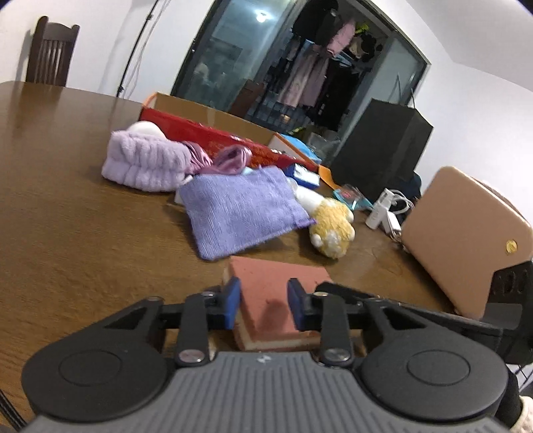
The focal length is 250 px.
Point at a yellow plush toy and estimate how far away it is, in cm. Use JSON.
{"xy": [332, 233], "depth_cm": 29.8}
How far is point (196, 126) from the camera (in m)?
0.33
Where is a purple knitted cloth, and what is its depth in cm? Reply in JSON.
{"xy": [234, 214], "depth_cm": 23.4}
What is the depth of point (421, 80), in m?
2.11
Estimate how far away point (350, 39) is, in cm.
213.1
